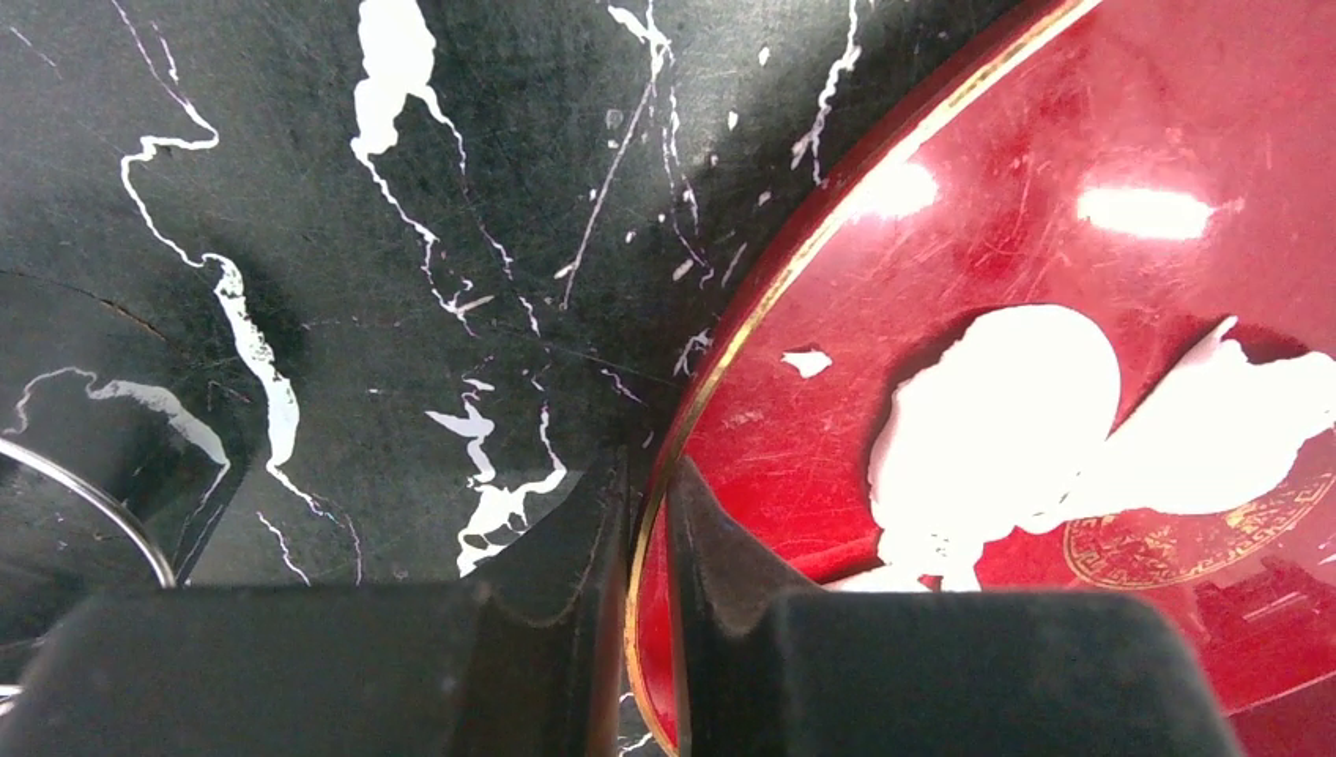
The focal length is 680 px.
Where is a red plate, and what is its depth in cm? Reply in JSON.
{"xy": [1147, 95], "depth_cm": 11.3}
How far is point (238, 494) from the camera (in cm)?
14.7
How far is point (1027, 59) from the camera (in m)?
0.108
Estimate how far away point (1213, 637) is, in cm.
21.0
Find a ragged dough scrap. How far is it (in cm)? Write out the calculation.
Pixel: (999, 421)
Endpoints: (879, 546), (1093, 324)
Size in the image = √((1093 - 879)² + (546 - 324)²) = 308 px
Real size ≈ 7.1 cm
Distance = focal length · real size / size in the image = 680 · 7.1 / 308 = 15.7 cm
